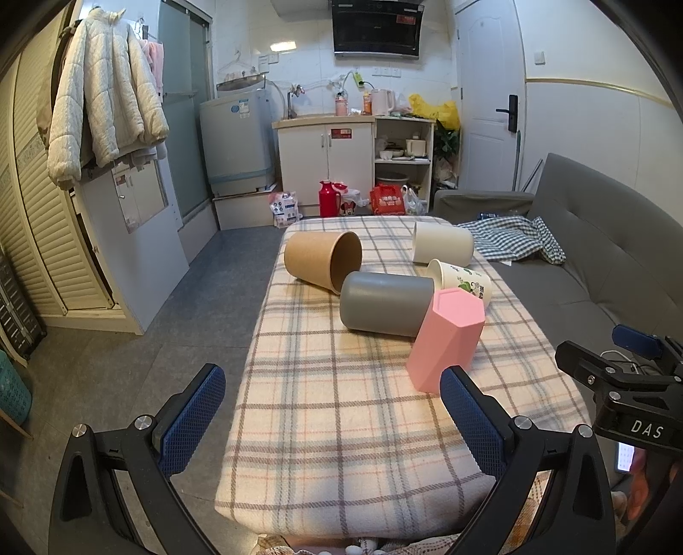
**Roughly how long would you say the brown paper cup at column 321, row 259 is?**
Maybe 4.5 inches.

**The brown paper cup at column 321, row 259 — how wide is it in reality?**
3.0 inches

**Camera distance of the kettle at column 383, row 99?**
Roughly 62.9 inches.

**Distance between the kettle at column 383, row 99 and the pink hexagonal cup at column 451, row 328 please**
It comes to 82.5 inches.

